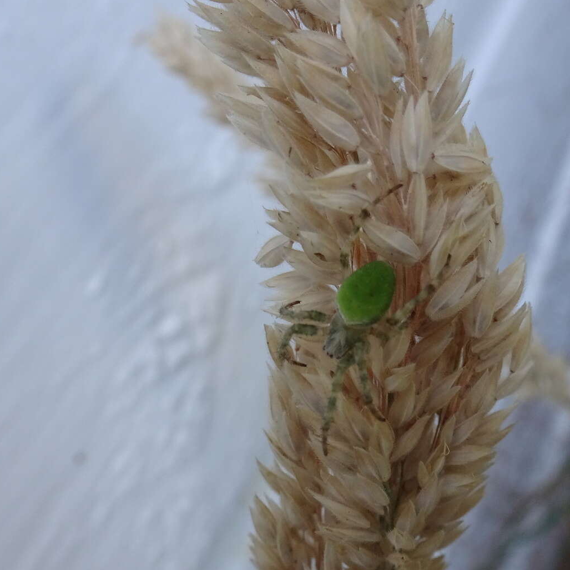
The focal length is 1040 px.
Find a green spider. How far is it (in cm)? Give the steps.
Position in the image: (352, 328)
Edge pixels: (322, 449), (384, 260)
Size in pixels = √((384 − 322)² + (449 − 260)²) = 199 px
True size ≈ 1.2 cm
Distance from the camera = focal length × true size / size in pixels = 1040 × 1.2 / 199 = 6.3 cm
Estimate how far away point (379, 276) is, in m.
0.06
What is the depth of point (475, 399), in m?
0.06
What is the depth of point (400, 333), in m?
0.06
